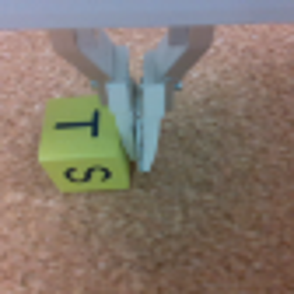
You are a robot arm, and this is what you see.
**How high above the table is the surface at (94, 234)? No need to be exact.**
0mm

